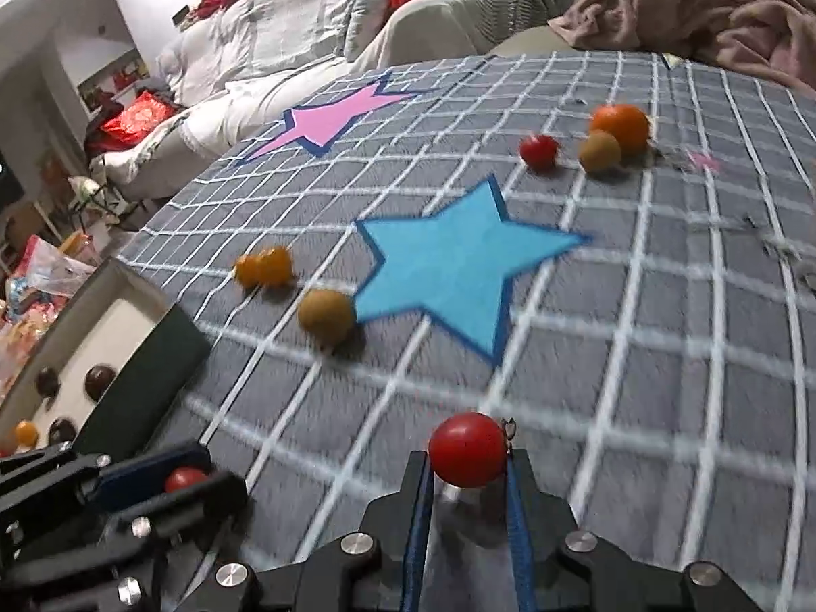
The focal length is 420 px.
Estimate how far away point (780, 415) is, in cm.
11.7
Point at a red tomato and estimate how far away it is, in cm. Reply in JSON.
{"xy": [466, 448], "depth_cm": 10.8}
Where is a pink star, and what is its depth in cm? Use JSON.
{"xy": [315, 128], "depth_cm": 38.0}
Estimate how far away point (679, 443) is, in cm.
12.1
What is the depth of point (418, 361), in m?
0.163
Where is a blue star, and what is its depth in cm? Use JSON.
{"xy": [450, 265], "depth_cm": 19.3}
